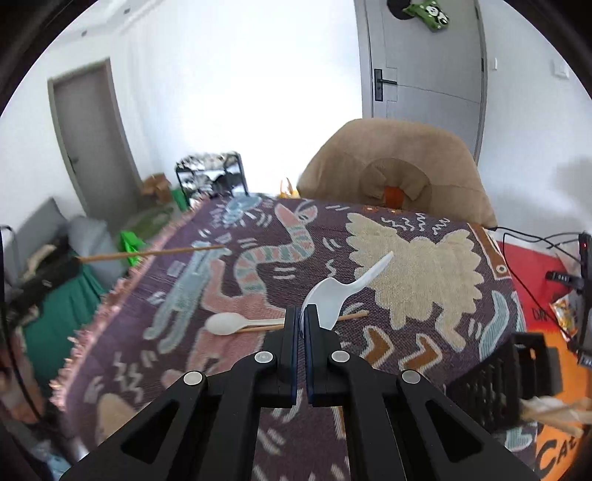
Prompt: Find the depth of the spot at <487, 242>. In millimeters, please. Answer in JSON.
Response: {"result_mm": 344}

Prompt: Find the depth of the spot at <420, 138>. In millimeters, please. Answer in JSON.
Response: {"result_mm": 493}

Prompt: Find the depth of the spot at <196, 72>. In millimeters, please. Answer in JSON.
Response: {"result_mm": 1313}

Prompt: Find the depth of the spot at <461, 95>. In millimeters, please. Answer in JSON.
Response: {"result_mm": 921}

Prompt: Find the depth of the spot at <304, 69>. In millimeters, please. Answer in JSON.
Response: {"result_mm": 1173}

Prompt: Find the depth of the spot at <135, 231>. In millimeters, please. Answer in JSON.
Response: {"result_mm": 1937}

